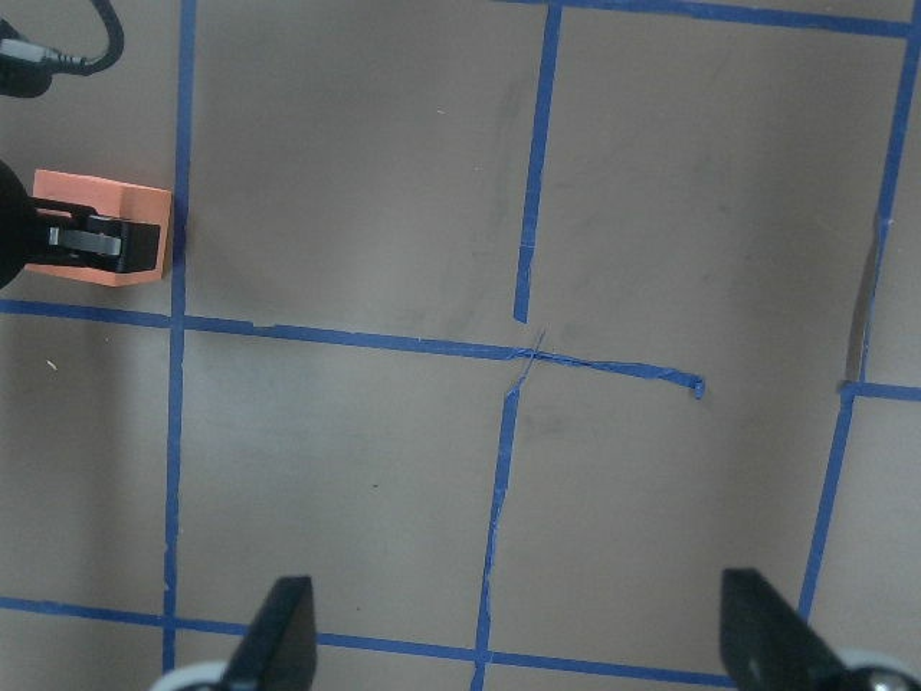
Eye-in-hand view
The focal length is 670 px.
Along the gripper's pointing direction, would the orange block at (x=146, y=205) lie beyond a 200 millimeters advance? Write 1 for yes and 0 for no.
=> 1
Can you see if the orange block at (x=146, y=205) is left of the fingertips? Write 1 for yes and 0 for no.
=> 1
Vertically, in the tool's frame, how far is it from the tool tip's line to the orange block at (x=146, y=205)?
=> Up by 118 millimeters
